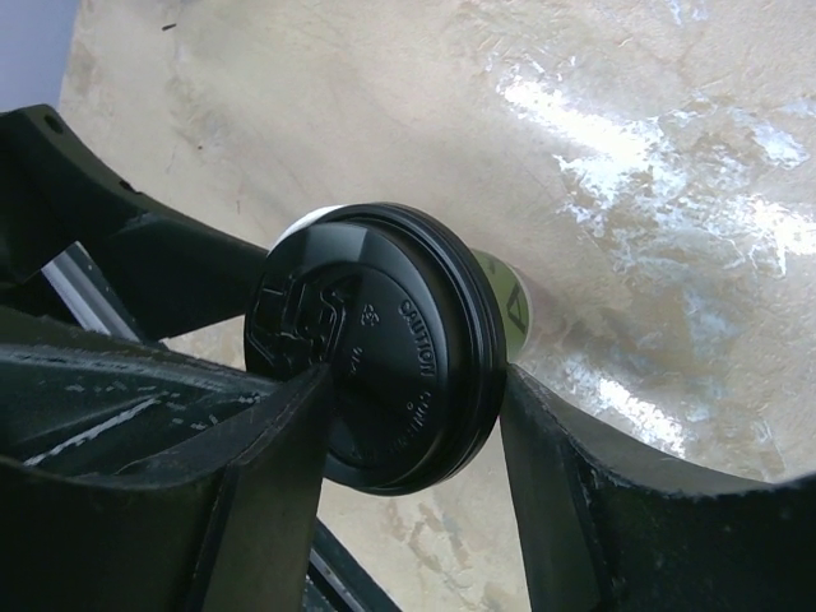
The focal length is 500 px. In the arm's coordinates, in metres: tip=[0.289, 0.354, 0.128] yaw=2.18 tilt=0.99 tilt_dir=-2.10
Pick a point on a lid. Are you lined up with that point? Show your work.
Lid: at (372, 292)
Going straight down, the gripper lands at: (413, 374)
Offset right in the image ~ -0.004 m
Offset up in the image ~ 0.024 m
Image right, in the arm's axes = (cos(yaw), sin(yaw)) = (cos(2.18), sin(2.18)) = (-0.572, 0.820)
Image up, in the arm's axes = (-sin(yaw), cos(yaw)) = (-0.820, -0.572)
Move = offset right * image right + offset up * image up = -0.004 * (-0.572, 0.820) + 0.024 * (-0.820, -0.572) = (-0.017, -0.017) m
Goal = tip + move = (0.289, 0.354) + (-0.017, -0.017) = (0.272, 0.337) m
Length of the move = sqrt((-0.017)**2 + (-0.017)**2) = 0.024 m
Lined up (within 0.02 m)? 0.024 >= 0.02, so no
